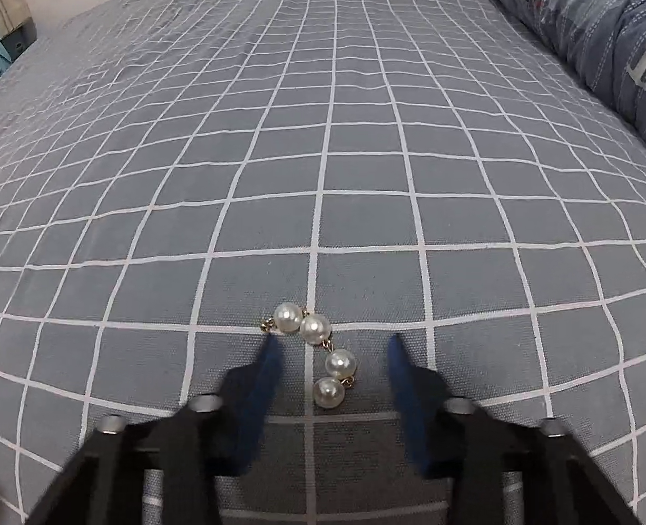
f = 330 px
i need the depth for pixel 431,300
Around 12.9 cm.
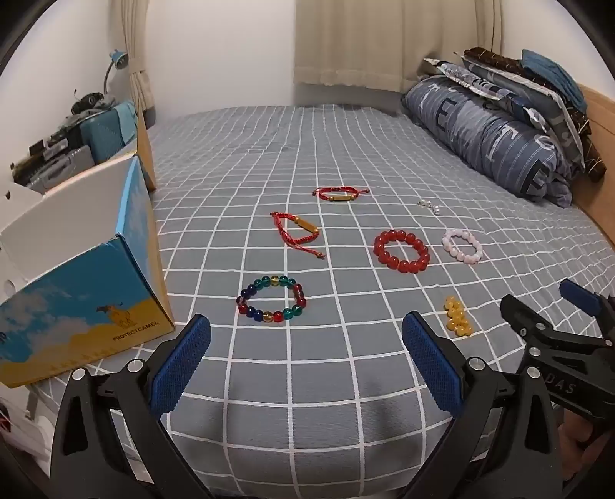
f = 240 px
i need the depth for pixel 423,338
Around 8.4 cm.
